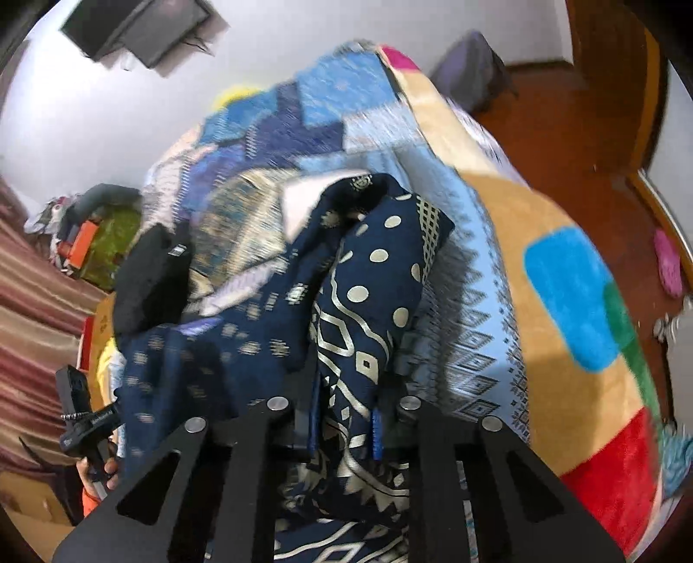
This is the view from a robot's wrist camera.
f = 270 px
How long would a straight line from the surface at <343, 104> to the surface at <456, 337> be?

19.6 inches

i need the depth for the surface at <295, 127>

18.3 inches

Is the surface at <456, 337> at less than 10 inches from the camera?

Yes

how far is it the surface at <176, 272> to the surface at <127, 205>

62.5 inches

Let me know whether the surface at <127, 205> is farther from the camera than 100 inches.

No

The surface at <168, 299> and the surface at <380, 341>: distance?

14.5 inches

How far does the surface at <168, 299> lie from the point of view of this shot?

13.5 inches

